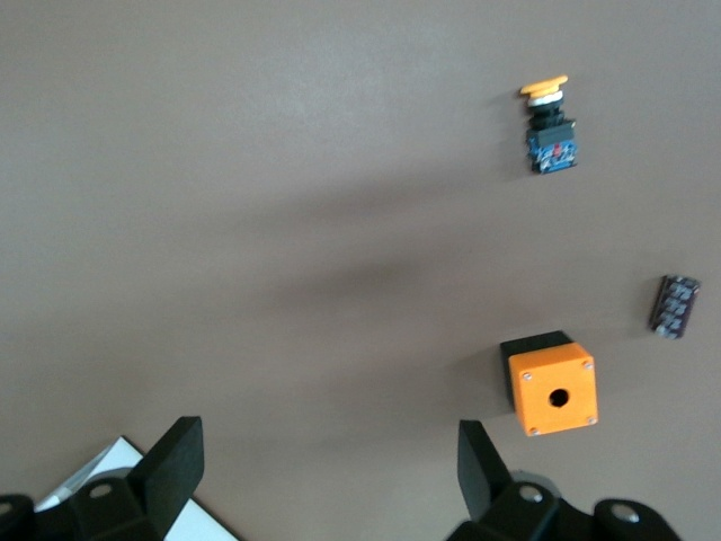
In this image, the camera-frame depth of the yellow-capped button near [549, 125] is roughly 387 mm.
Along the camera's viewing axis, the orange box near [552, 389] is 427 mm out.
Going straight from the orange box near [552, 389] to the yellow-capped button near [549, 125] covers 250 mm.
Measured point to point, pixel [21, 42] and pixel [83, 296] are 242 mm apart.
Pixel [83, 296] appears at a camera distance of 458 mm.
